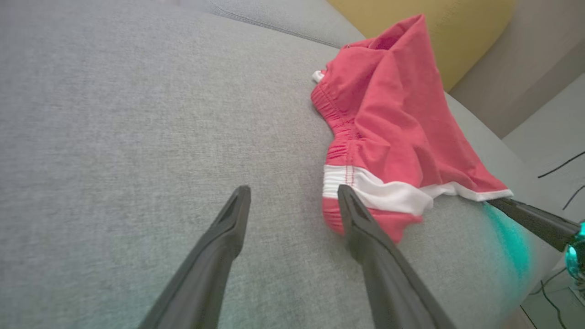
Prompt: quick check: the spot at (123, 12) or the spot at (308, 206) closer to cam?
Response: the spot at (308, 206)

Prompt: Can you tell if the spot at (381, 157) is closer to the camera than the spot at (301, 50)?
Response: yes

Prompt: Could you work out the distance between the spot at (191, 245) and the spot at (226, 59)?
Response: 7.3 inches

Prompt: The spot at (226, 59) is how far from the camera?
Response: 8.6 inches

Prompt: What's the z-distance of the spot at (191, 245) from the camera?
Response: 4.4 inches

